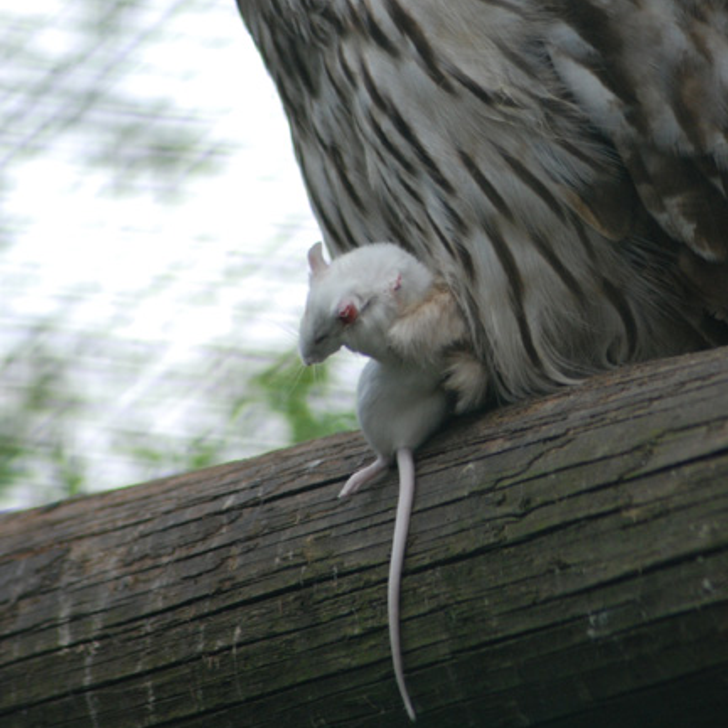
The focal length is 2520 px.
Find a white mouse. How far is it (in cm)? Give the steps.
Location: (395, 371)
Edge pixels: (378, 243), (415, 718)
Size in the image = sqrt((415 - 378)^2 + (718 - 243)^2) = 476 px
Real size ≈ 14.0 cm
Depth = focal length * real size / size in the image = 2520 * 14.0 / 476 = 74.1 cm
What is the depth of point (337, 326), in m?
0.727
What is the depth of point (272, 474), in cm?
72.9
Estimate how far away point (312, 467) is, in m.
0.730
